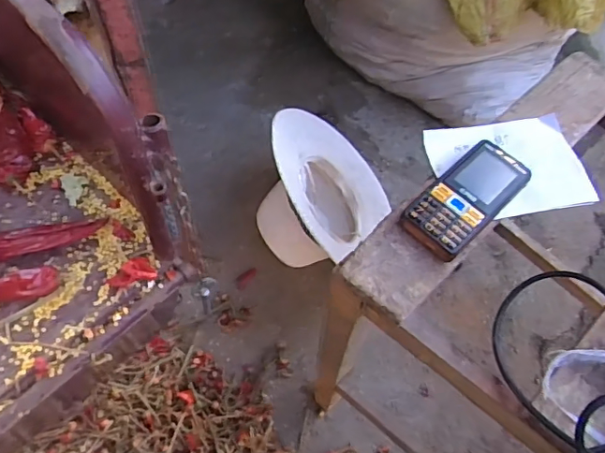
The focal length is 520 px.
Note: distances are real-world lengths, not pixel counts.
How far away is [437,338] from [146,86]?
36.9 centimetres

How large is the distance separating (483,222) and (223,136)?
70.4 cm

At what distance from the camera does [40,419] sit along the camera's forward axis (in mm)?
659

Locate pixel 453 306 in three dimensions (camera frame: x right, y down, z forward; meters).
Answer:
(0.256, 0.136, 0.889)

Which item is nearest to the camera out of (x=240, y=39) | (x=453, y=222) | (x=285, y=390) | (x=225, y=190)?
(x=453, y=222)

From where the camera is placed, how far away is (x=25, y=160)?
51.1 cm

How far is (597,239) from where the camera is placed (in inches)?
36.77

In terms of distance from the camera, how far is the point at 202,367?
2.680 feet

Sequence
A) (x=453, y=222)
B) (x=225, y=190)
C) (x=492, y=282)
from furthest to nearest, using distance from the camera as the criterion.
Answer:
(x=225, y=190), (x=492, y=282), (x=453, y=222)

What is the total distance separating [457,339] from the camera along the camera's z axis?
2.832 feet

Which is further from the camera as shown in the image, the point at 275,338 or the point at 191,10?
the point at 191,10

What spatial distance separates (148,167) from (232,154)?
65.5cm

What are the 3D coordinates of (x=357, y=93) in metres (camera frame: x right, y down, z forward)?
(0.117, -0.286, 1.122)

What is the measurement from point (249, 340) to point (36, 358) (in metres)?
0.46

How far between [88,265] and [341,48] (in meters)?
0.82

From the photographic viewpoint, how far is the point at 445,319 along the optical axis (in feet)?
2.90

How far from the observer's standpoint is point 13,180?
50.1cm

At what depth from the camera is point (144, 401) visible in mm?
717

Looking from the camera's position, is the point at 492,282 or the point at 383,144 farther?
the point at 383,144

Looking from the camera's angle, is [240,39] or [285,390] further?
[240,39]

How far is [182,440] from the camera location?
0.68 metres

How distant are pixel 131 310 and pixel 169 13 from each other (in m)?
1.04

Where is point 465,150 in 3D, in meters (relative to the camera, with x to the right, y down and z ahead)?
(0.155, -0.072, 0.498)
